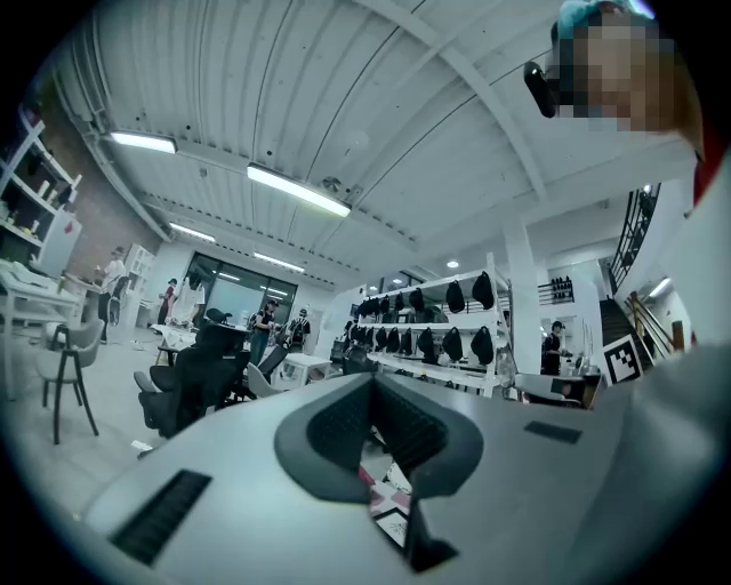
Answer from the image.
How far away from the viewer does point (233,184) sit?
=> approximately 192.8 cm
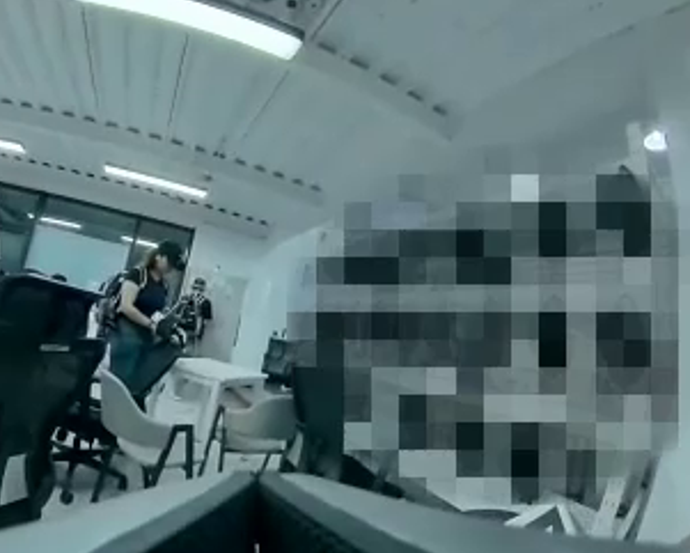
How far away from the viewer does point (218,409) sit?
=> approximately 188.2 cm
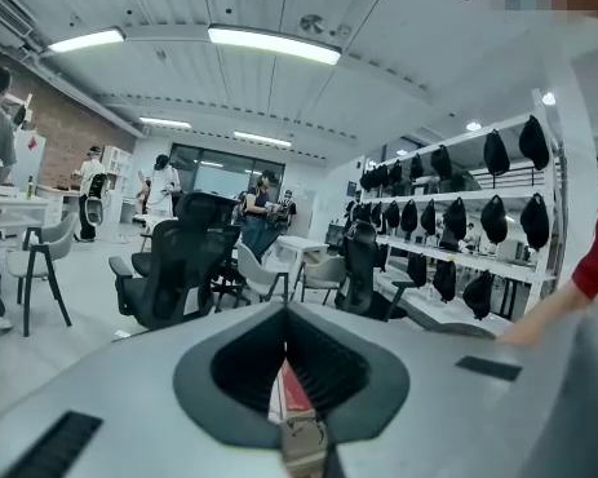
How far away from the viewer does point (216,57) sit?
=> approximately 166.8 cm
